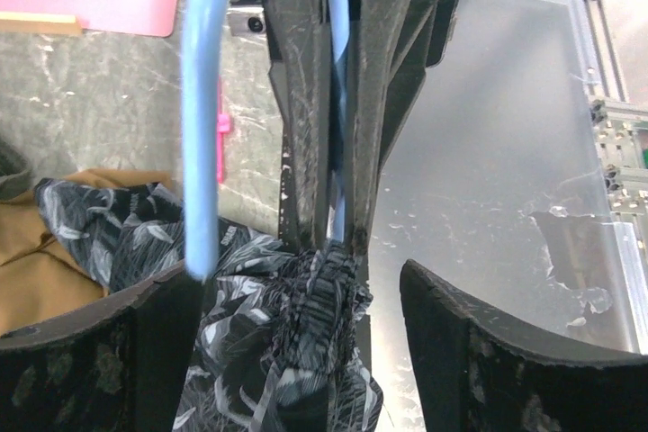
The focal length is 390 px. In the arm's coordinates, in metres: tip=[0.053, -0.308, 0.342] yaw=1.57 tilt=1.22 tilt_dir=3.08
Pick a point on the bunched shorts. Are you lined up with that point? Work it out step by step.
Bunched shorts: at (320, 333)
Spot straight below the gripper: (302, 263)
Gap right in the picture: about 0.003 m
Gap up in the picture: about -0.026 m
Picture right, in the arm's axes = (cos(yaw), sin(yaw)) = (cos(1.57), sin(1.57)) = (0.001, 1.000)
Picture up, in the arm's axes = (-sin(yaw), cos(yaw)) = (-1.000, 0.001)
Move = gap right * picture right + gap up * picture up = 0.003 * (0.001, 1.000) + (-0.026) * (-1.000, 0.001) = (0.026, 0.003) m
New position = tip + move = (0.053, -0.308) + (0.026, 0.003) = (0.079, -0.305) m
Distance to move = sqrt(0.026^2 + 0.003^2) = 0.026 m
Lined up (within 0.02 m)? 0.026 >= 0.02, so no
